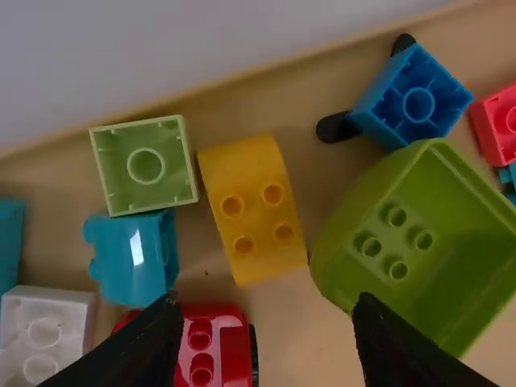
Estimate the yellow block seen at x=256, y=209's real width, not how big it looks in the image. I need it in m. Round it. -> About 0.03 meters
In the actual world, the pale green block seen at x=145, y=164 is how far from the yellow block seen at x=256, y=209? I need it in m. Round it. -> About 0.05 meters
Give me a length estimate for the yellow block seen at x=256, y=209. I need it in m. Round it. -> About 0.06 meters
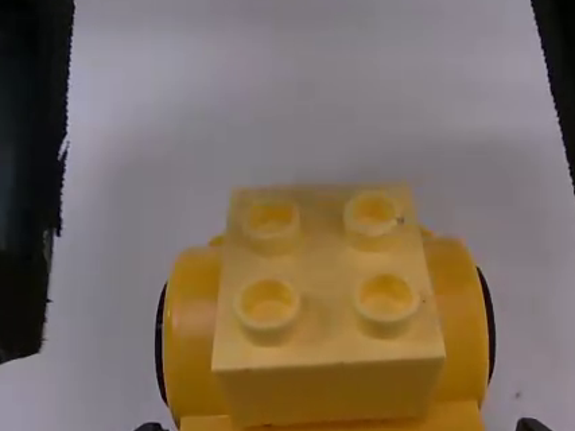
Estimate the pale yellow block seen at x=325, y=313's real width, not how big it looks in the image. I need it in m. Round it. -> About 0.03 meters
